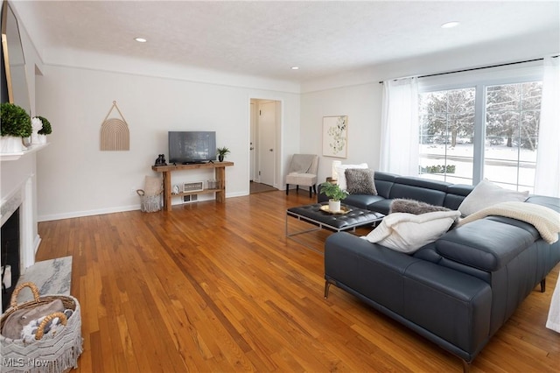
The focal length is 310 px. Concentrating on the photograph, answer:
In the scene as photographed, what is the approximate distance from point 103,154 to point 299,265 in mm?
3943

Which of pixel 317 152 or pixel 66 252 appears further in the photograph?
pixel 317 152

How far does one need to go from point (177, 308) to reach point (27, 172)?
74.6 inches

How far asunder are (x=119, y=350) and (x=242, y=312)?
840mm

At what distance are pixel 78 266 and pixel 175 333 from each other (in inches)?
66.7

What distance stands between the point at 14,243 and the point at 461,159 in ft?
18.1

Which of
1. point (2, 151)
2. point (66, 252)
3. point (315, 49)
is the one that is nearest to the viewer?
point (2, 151)

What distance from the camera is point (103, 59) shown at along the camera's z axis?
4.99 metres

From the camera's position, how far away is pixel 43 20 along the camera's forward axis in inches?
139

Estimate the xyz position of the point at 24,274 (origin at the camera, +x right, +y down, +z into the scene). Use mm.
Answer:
(-2361, 814, 2908)

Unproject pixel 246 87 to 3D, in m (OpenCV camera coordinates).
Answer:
(-0.71, -2.09, 6.60)

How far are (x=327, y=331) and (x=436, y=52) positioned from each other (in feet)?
14.5

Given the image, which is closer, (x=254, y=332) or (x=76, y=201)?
(x=254, y=332)

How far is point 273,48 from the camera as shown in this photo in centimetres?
452

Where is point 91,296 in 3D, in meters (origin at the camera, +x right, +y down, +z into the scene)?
(-1.55, 0.90, 2.59)

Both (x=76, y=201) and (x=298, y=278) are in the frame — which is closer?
(x=298, y=278)

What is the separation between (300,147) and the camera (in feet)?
25.6

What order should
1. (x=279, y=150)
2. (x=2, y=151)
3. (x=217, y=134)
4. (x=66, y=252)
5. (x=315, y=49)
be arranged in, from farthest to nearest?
1. (x=279, y=150)
2. (x=217, y=134)
3. (x=315, y=49)
4. (x=66, y=252)
5. (x=2, y=151)

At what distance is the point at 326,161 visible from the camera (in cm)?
704

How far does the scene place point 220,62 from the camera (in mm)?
5387

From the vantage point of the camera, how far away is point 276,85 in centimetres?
707

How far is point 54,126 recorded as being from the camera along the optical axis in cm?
477

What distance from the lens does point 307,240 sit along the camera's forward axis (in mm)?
4027
